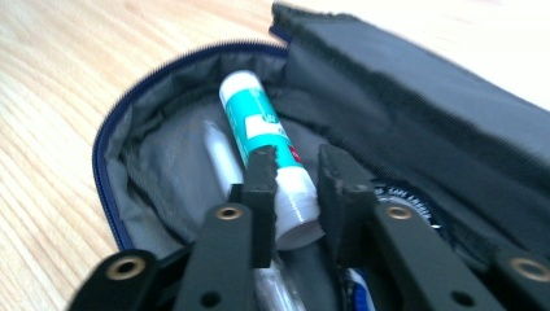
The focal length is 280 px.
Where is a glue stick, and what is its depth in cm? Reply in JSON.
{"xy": [258, 131], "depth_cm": 12.1}
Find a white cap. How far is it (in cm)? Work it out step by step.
Pixel: (243, 80)
Edges: (219, 94), (257, 77)
Apparent span = √((257 - 219)² + (94 - 77)²) = 42 px
True span ≈ 2.4 cm
Distance from the camera = focal length · true span / apparent span = 280 · 2.4 / 42 = 16.0 cm
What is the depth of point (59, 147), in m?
0.173
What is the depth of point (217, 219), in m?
0.067
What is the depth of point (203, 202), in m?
0.131
